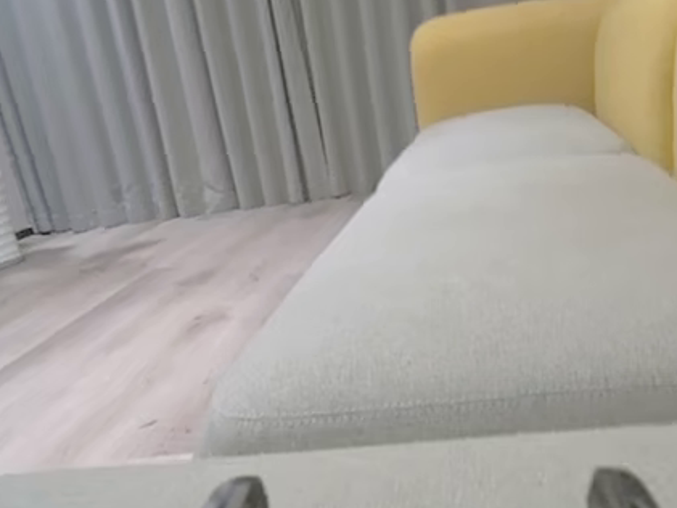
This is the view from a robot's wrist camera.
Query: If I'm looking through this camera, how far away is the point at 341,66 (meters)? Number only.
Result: 3.72
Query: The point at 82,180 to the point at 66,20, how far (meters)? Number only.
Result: 0.68
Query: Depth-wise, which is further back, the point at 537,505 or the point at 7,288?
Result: point at 7,288
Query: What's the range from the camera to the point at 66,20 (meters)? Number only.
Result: 3.88
